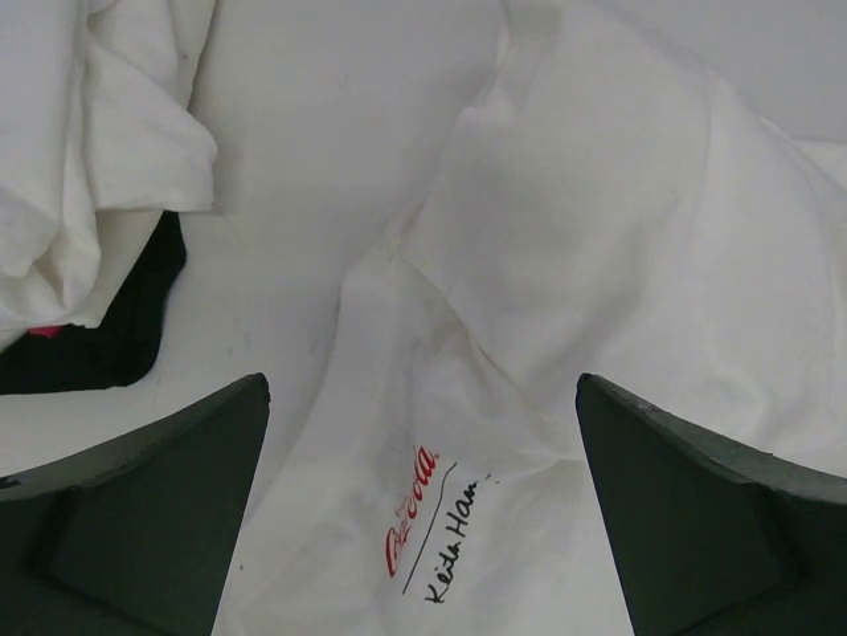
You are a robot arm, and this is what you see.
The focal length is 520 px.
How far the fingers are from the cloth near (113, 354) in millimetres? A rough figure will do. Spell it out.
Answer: One hundred seventy-eight millimetres.
